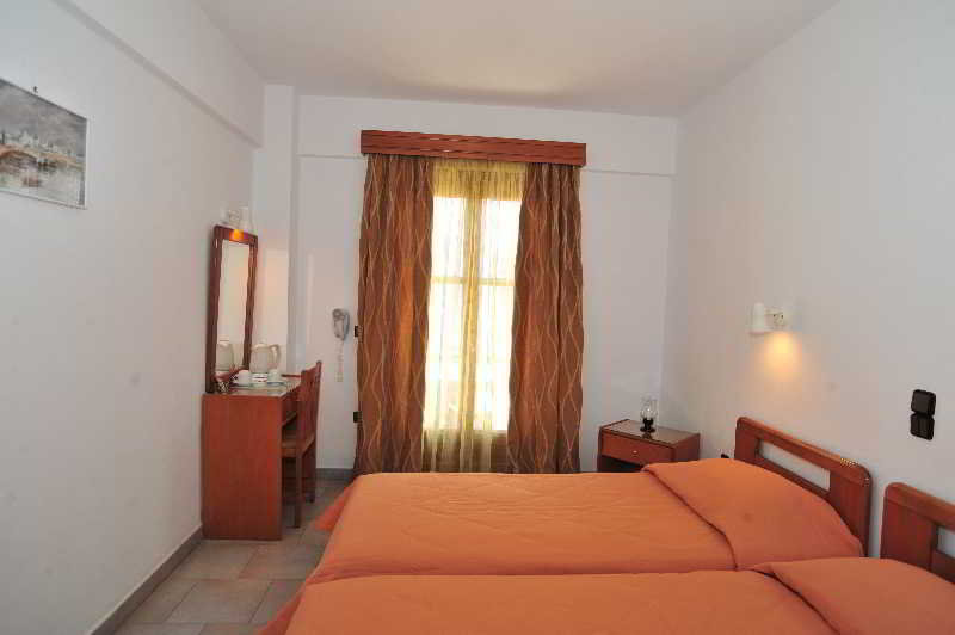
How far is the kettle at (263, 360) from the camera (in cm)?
320.0
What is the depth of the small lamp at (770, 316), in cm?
244.7
